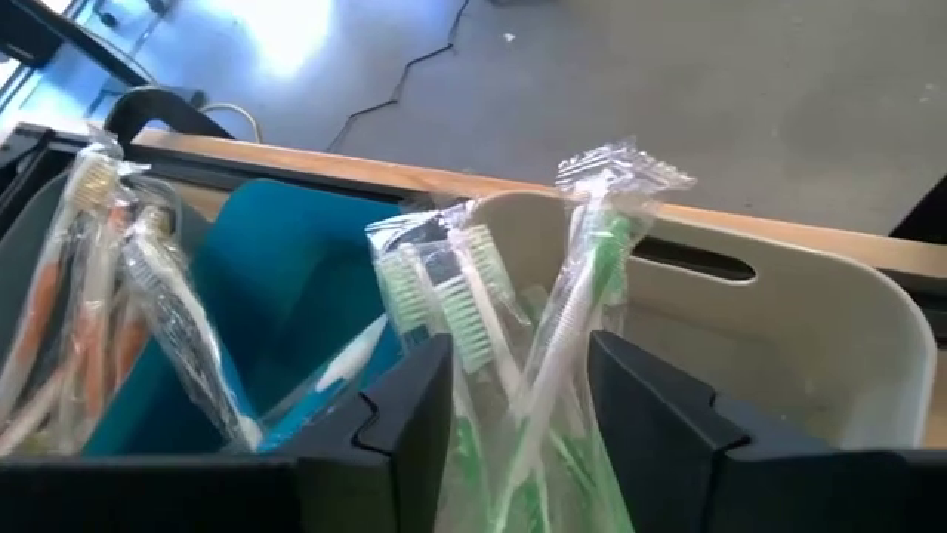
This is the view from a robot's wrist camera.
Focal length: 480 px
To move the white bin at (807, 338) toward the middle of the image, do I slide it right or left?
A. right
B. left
B
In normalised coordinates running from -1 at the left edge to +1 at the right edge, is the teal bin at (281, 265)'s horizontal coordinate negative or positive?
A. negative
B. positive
A
